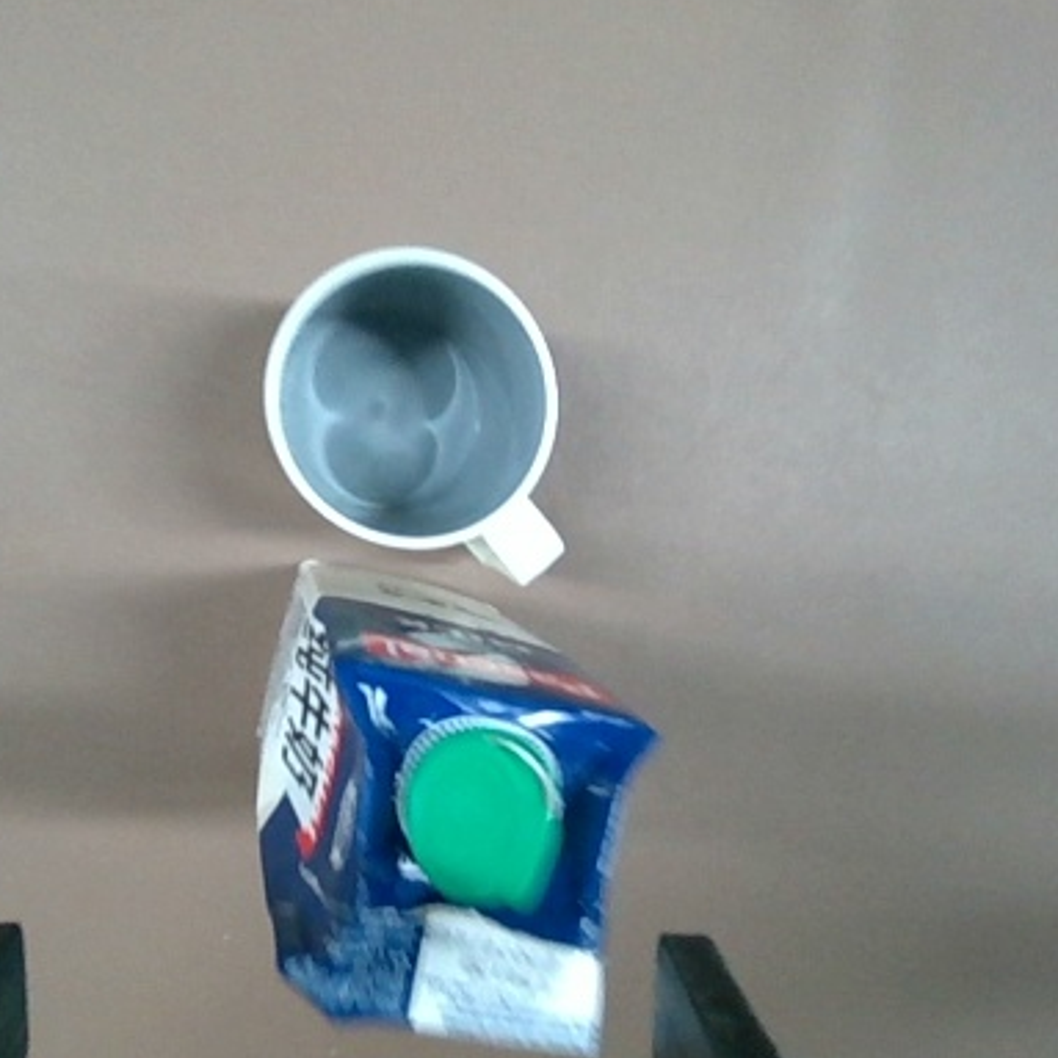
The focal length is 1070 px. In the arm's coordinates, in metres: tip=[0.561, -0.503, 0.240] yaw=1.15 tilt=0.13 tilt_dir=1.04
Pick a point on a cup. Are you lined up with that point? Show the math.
Cup: at (410, 368)
Going straight down, the gripper lands at: (332, 919)
Offset right in the picture: about 0.044 m
Offset up in the picture: about 0.118 m
Picture right, in the arm's axes = (cos(yaw), sin(yaw)) = (cos(1.15), sin(1.15)) = (0.408, 0.913)
Picture up, in the arm's axes = (-sin(yaw), cos(yaw)) = (-0.913, 0.408)
Move = offset right * picture right + offset up * picture up = 0.044 * (0.408, 0.913) + 0.118 * (-0.913, 0.408) = (-0.090, 0.088) m
Goal = tip + move = (0.561, -0.503) + (-0.090, 0.088) = (0.471, -0.415) m
Length of the move = sqrt((-0.090)^2 + 0.088^2) = 0.126 m
Lined up (within 0.02 m)? 0.126 >= 0.02, so no
